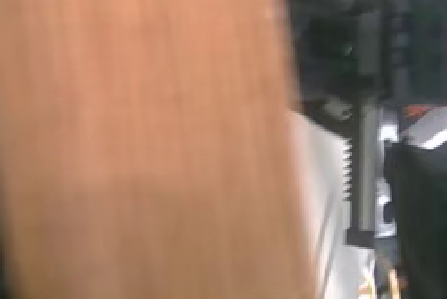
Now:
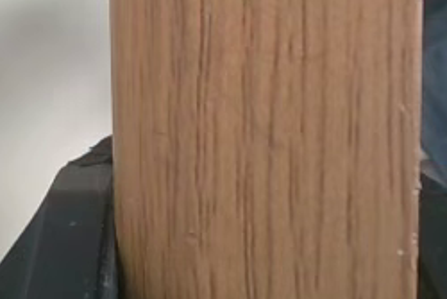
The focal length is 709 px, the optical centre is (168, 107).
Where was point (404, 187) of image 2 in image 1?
moved
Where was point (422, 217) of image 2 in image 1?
on the gripper
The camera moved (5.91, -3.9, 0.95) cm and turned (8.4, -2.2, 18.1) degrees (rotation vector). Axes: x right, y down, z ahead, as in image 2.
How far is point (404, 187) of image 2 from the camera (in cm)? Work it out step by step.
In image 1: it moved, so can't triangulate
Estimated depth ≈ 6.6 cm
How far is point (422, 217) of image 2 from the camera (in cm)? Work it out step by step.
In image 1: it moves with the camera, so can't triangulate
Estimated depth ≈ 7.7 cm
